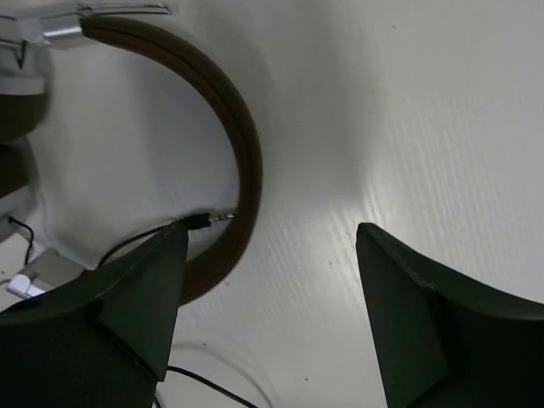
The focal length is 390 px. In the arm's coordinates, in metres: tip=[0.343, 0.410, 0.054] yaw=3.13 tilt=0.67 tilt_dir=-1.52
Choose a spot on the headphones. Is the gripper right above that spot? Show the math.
Headphones: at (0, 102)
Spot straight below the gripper: (279, 188)
Error right in the picture ≈ -0.121 m
Error up in the picture ≈ 0.049 m
Picture right, in the arm's axes = (cos(yaw), sin(yaw)) = (cos(3.13), sin(3.13)) = (-1.000, 0.012)
Picture up, in the arm's axes = (-sin(yaw), cos(yaw)) = (-0.012, -1.000)
Move = error right × picture right + error up × picture up = -0.121 × (-1.000, 0.012) + 0.049 × (-0.012, -1.000) = (0.120, -0.050) m
Goal = tip + move = (0.343, 0.410) + (0.120, -0.050) = (0.463, 0.360) m
Distance to move = √(0.120² + (-0.050)²) = 0.130 m
Lined up (within 0.02 m)? 0.130 ≥ 0.02, so no
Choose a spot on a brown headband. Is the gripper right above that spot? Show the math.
Brown headband: at (146, 40)
Spot straight below the gripper: (279, 188)
Error right in the picture ≈ -0.058 m
Error up in the picture ≈ 0.075 m
Picture right, in the arm's axes = (cos(yaw), sin(yaw)) = (cos(3.13), sin(3.13)) = (-1.000, 0.012)
Picture up, in the arm's axes = (-sin(yaw), cos(yaw)) = (-0.012, -1.000)
Move = error right × picture right + error up × picture up = -0.058 × (-1.000, 0.012) + 0.075 × (-0.012, -1.000) = (0.057, -0.076) m
Goal = tip + move = (0.343, 0.410) + (0.057, -0.076) = (0.400, 0.334) m
Distance to move = √(0.057² + (-0.076)²) = 0.095 m
Lined up (within 0.02 m)? 0.095 ≥ 0.02, so no
